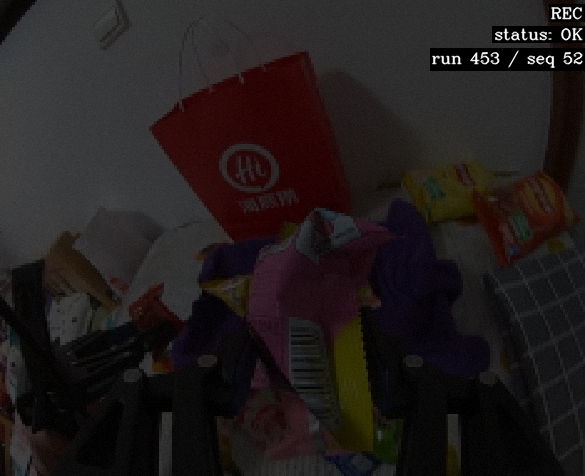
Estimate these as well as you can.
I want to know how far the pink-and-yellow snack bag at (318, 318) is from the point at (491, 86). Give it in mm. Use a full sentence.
The pink-and-yellow snack bag at (318, 318) and the point at (491, 86) sit about 489 mm from each other.
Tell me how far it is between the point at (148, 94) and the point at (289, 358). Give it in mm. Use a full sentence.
The actual distance between the point at (148, 94) and the point at (289, 358) is close to 526 mm.
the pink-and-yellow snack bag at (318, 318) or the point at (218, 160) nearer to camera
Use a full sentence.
Out of the pink-and-yellow snack bag at (318, 318) and the point at (218, 160), closest to the camera is the pink-and-yellow snack bag at (318, 318).
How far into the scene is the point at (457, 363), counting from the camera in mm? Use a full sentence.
The camera is separated from the point at (457, 363) by 189 mm.
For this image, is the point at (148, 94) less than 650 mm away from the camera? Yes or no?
Yes
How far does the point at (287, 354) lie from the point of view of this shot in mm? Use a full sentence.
The camera is separated from the point at (287, 354) by 84 mm.
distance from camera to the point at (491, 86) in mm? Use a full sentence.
Seen from the camera, the point at (491, 86) lies at a depth of 288 mm.
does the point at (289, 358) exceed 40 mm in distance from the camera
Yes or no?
Yes
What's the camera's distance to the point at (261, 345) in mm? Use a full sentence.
The picture puts the point at (261, 345) at a depth of 95 mm.
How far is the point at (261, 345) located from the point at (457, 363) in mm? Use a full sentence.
Measured point to point, the point at (261, 345) and the point at (457, 363) are 211 mm apart.
